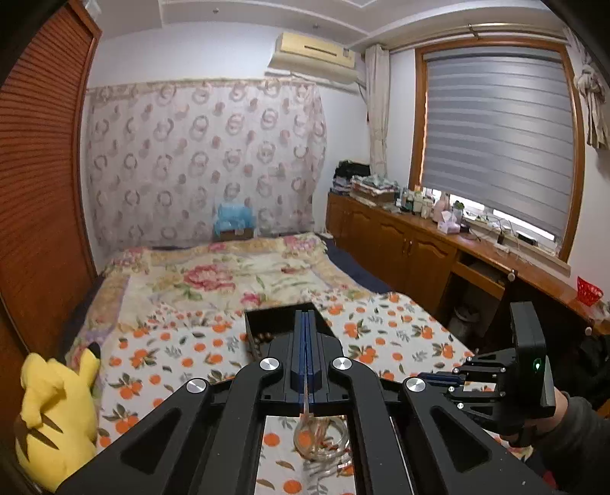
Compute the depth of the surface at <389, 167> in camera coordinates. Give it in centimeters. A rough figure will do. 209cm.
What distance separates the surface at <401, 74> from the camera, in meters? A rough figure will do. 1.62m.
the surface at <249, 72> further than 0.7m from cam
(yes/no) Yes.
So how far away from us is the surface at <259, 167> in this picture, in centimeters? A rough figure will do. 203cm.
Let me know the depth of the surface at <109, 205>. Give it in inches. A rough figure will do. 59in.
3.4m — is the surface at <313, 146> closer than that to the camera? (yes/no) Yes.
